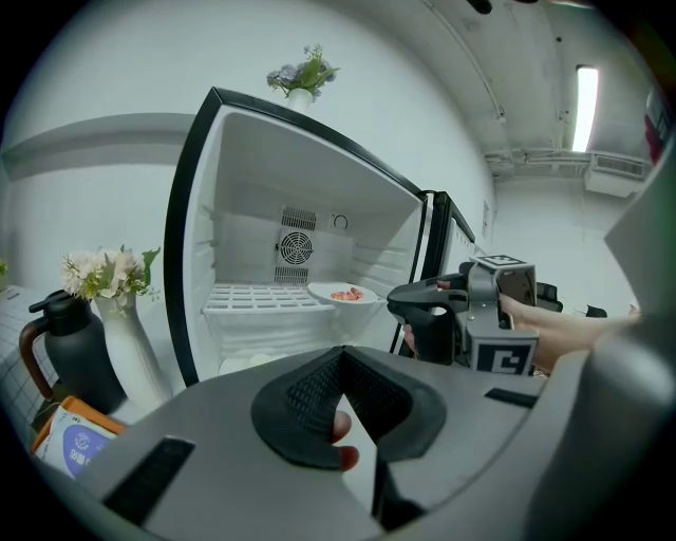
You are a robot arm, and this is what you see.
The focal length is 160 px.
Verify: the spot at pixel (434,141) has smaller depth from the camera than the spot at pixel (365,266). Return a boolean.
false
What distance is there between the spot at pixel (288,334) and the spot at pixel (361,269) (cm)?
About 28.0 cm, straight-line.
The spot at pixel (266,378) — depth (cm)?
Somewhere near 6.1 cm.
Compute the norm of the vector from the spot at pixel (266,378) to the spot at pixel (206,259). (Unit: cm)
Looks like 20.7 cm.
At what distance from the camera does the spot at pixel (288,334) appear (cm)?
Roughly 42.7 cm.
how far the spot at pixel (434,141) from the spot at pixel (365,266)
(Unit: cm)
Roughly 135.7 cm in a straight line.
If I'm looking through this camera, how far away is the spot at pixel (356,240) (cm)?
About 47.6 cm.
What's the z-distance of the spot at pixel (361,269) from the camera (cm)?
Approximately 45.1 cm.
